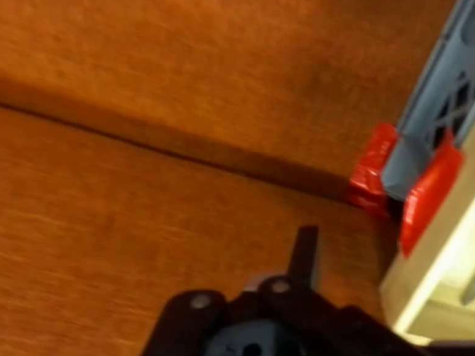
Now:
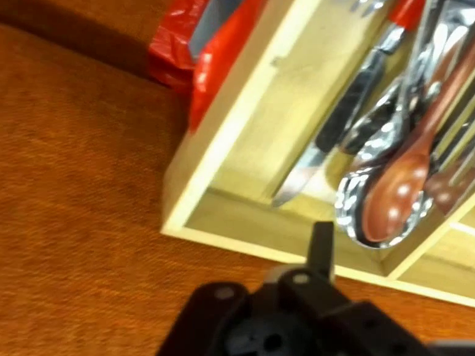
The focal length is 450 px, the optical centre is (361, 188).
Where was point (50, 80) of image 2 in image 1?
[294, 220]
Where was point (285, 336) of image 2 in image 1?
on the gripper
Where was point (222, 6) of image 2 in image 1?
[411, 149]
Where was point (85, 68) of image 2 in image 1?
[311, 205]
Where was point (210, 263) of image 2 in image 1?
out of view
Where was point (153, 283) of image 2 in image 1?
out of view
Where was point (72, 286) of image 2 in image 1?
out of view
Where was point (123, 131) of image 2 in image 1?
[345, 253]
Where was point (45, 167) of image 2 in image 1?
hidden
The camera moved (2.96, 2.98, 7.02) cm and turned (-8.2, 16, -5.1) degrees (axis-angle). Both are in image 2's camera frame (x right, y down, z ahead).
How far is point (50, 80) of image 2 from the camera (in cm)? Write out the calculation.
Match in image 1: (294, 220)
Lens distortion: small
Corrected for the turn = (294, 220) rotated by (8.2, -16, 5.1) degrees = (156, 143)
Shift in x = 156 - 50 = 106 px
Pixels from centre = 156 - 361 = -205 px
Depth = (focal length * move right - pixels from centre * move ahead) / shift = (450 * 2.96 - (-205) * 7.02) / 106 = (1332 - (-1439.1)) / 106 = 2771.1 / 106 = 26.1 cm
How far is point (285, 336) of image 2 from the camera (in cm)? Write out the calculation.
Match in image 1: it moves with the camera, so can't triangulate
Estimated depth ~ 11.5 cm
